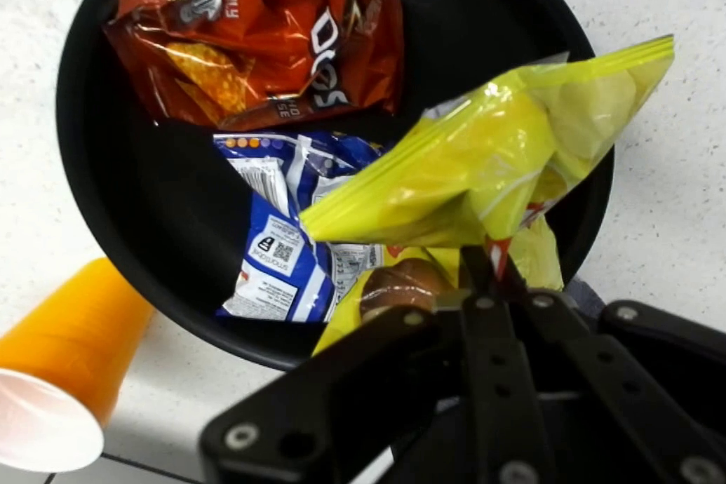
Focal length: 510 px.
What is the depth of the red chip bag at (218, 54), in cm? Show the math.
True size: about 13.4 cm
Endpoints: (118, 54), (402, 54)
Size in pixels = 402 - 118 = 284 px
Depth = focal length * true size / size in pixels = 510 * 13.4 / 284 = 24.1 cm
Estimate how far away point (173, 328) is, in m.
0.409
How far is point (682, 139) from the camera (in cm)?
30.6
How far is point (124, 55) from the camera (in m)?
0.240
